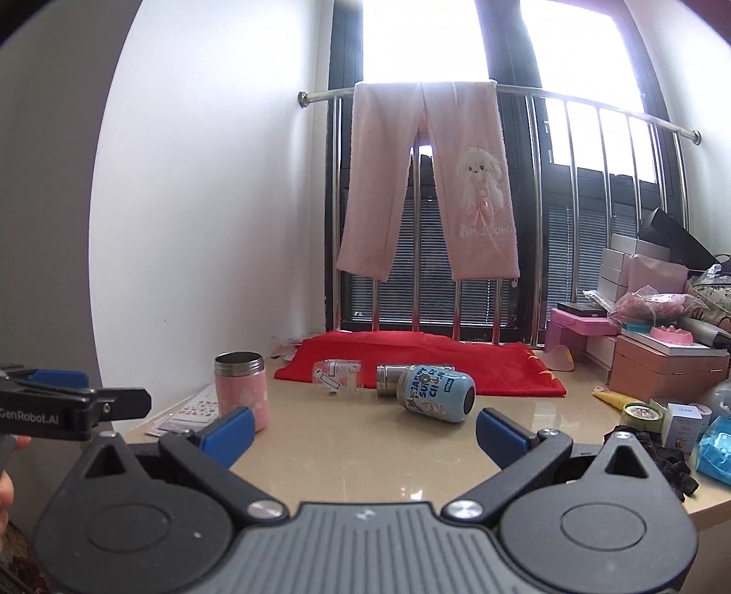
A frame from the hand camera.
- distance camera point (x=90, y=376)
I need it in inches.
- About 15.8 in.
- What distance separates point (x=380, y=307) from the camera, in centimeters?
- Its depth is about 116.8 cm.
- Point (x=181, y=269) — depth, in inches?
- About 23.4 in from the camera.
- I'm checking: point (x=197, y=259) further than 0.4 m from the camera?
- yes
